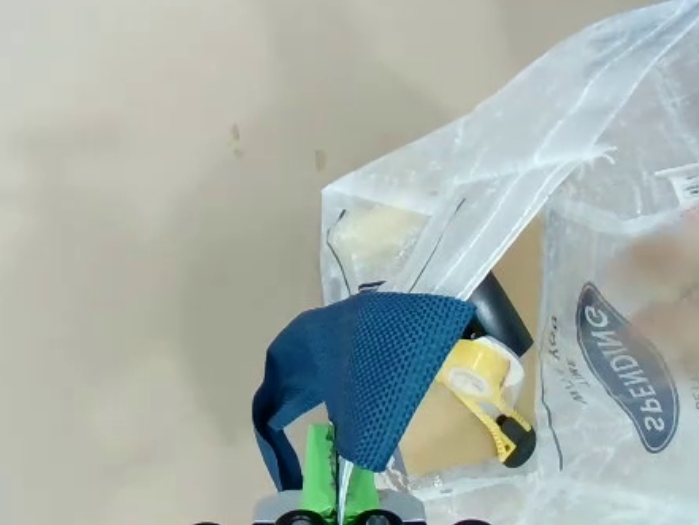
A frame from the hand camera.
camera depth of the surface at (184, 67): 14.6 inches
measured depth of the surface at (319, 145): 15.7 inches
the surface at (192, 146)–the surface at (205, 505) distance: 10.0 inches
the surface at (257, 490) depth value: 15.5 inches
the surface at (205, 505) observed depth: 15.1 inches
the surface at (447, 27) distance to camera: 16.5 inches
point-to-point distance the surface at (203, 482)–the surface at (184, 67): 11.6 inches
